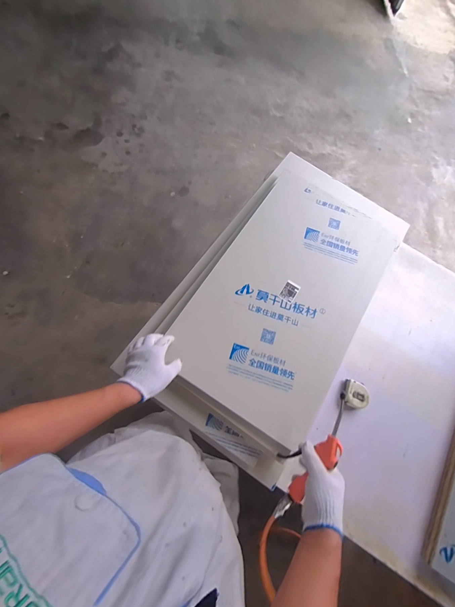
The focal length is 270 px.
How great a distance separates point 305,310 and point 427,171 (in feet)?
6.50

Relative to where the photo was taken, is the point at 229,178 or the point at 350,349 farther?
the point at 229,178

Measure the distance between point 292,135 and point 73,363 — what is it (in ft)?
6.97

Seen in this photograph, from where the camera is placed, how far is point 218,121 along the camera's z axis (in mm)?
2029

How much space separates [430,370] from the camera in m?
0.76

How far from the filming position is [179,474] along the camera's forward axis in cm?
37.6

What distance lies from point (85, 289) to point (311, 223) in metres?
1.29

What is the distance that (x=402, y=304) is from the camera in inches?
32.54

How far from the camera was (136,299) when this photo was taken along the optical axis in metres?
1.53

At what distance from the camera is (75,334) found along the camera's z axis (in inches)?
56.61

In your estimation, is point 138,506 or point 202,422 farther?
point 202,422

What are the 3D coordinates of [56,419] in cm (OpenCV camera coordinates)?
(-26.4, 17.9, 41.1)

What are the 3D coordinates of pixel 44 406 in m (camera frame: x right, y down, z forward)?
(-0.283, 0.160, 0.412)

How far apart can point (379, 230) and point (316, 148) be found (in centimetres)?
149.8

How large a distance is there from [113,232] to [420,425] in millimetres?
1718

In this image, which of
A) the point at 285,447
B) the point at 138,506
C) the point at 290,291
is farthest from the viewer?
the point at 290,291

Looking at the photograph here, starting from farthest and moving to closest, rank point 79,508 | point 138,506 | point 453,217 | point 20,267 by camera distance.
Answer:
point 453,217
point 20,267
point 138,506
point 79,508

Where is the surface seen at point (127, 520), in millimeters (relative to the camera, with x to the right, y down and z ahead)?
(-90, 194, 239)

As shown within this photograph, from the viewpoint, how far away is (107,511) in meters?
0.24

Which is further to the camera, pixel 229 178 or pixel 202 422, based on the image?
pixel 229 178

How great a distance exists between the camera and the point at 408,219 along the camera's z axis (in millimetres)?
1817

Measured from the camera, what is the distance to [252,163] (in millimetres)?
1843

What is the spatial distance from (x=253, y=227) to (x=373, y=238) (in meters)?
0.36
